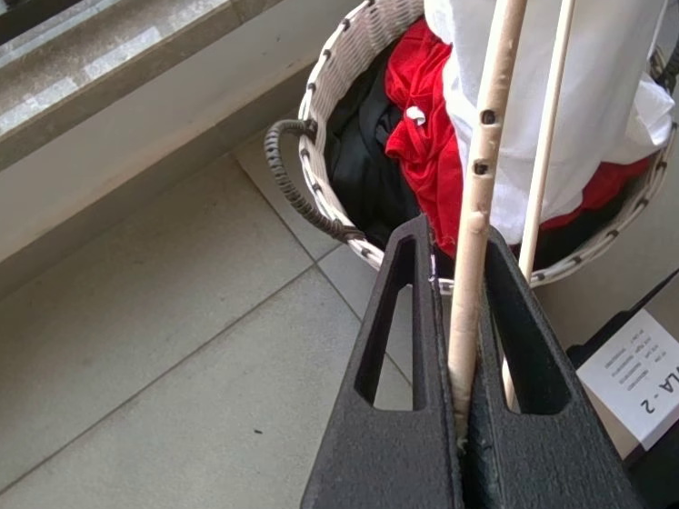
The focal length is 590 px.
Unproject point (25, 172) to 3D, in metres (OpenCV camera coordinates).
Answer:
(-0.379, -0.100, 0.749)

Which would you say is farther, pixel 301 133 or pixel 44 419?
pixel 44 419

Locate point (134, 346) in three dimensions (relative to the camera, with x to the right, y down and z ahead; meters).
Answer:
(-0.295, 0.134, 0.879)

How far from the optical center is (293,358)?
33.59 inches

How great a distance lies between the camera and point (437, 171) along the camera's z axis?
57.2 centimetres

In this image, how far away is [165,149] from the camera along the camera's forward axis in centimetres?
87.1

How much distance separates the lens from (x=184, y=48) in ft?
2.413

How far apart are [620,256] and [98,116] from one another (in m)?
0.741

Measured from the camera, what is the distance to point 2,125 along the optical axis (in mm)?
694

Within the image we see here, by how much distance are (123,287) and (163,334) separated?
0.323ft

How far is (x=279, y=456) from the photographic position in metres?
0.808

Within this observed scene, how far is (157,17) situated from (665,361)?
688 millimetres

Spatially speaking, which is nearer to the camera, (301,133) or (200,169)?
(301,133)

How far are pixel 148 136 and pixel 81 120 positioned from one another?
110 millimetres

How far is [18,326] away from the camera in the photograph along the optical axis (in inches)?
35.38

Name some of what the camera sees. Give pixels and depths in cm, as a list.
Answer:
- basket [354,44]: 65.3 cm

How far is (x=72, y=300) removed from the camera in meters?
0.907

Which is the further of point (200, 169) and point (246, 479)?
point (200, 169)
